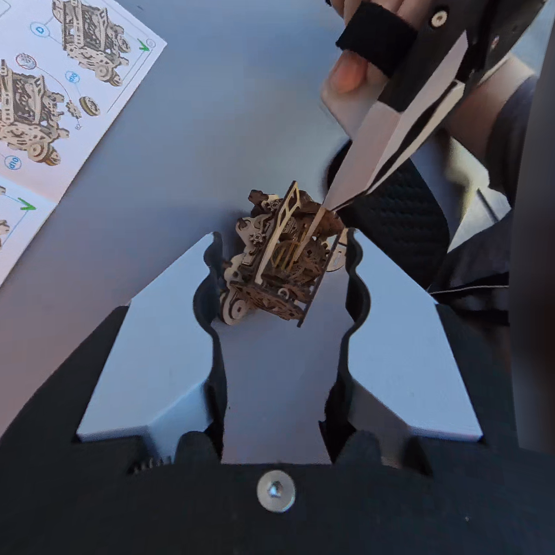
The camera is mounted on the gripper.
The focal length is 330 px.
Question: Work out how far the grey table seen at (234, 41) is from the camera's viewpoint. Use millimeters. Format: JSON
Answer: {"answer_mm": 281}

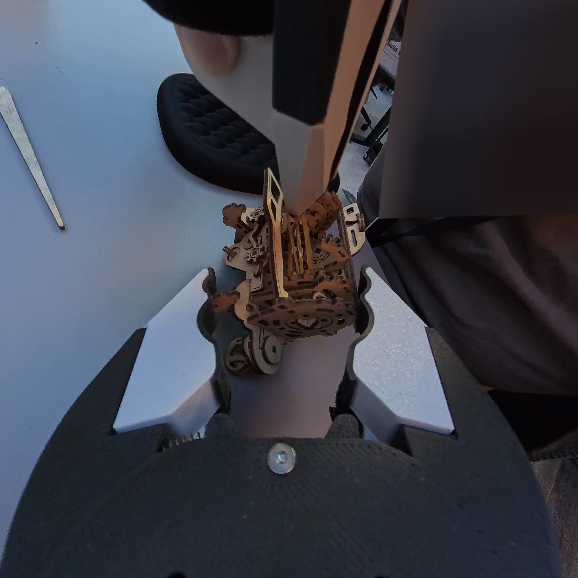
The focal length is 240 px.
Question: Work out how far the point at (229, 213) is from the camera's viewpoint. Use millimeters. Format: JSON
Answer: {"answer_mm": 143}

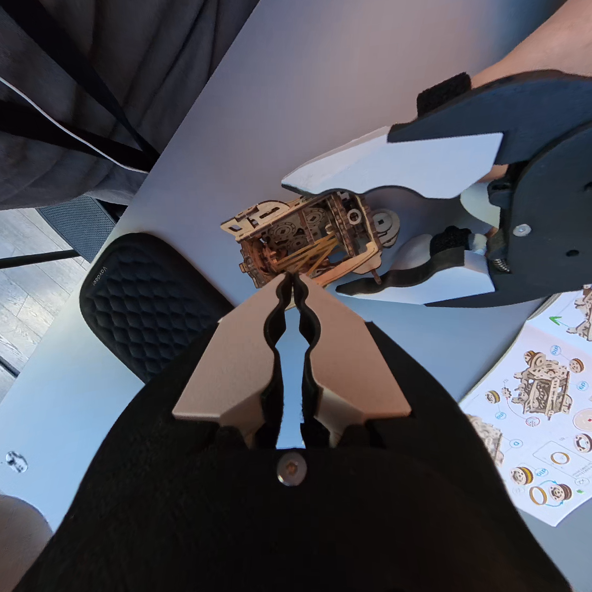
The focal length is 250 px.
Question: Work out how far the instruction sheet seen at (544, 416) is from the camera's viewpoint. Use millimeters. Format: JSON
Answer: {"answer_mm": 209}

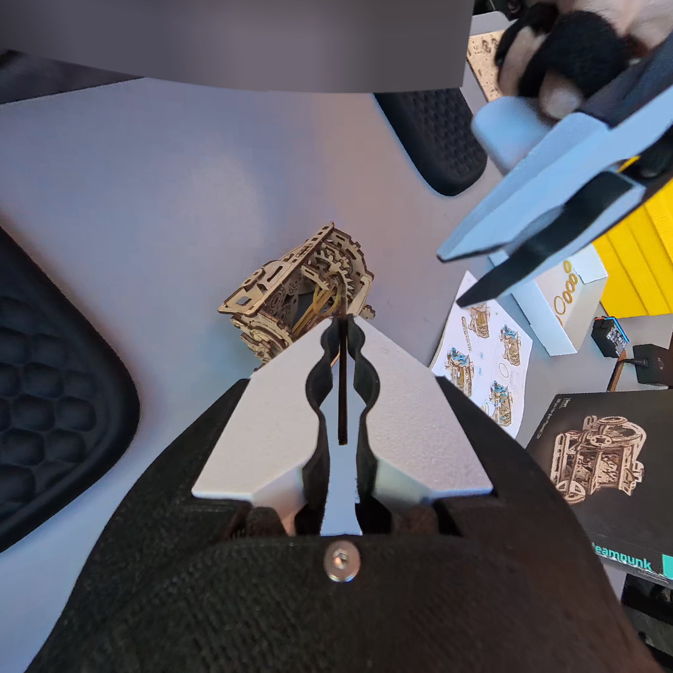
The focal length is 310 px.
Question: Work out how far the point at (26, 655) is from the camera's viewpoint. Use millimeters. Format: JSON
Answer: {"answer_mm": 149}

